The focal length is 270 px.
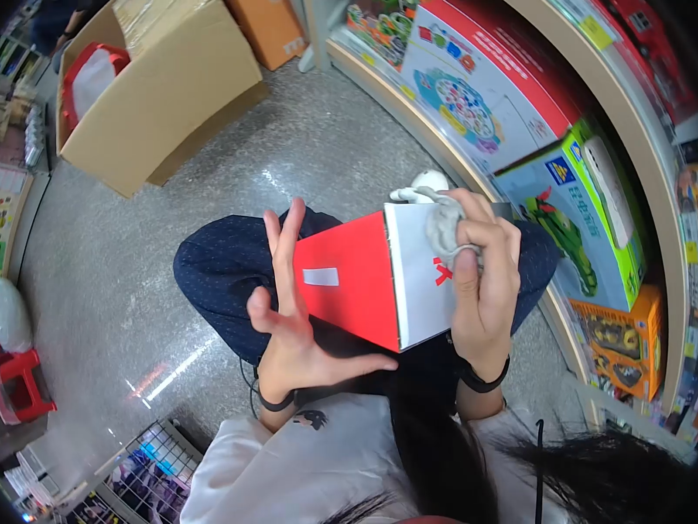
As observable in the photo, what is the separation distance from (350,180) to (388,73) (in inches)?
10.08

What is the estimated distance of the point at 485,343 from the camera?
177mm

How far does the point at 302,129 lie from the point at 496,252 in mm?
564

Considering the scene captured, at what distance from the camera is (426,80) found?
36.9cm

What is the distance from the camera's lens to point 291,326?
0.18 m

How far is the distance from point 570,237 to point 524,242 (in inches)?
3.72

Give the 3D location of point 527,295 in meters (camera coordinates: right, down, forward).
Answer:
(0.294, 0.055, 0.366)

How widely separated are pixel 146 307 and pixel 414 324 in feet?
2.47

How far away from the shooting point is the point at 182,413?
608 mm

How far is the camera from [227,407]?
0.62m

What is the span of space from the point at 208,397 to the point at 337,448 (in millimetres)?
566

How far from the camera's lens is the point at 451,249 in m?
0.17

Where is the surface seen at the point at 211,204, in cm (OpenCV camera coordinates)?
(-33.5, -14.1, 58.3)

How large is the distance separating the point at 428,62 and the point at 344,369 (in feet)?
1.45

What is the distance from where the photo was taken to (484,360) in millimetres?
197

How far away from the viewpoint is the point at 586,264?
0.33 metres

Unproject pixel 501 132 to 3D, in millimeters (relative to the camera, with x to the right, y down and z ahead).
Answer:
(235, -196, 326)

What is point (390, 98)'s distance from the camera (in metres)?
0.51
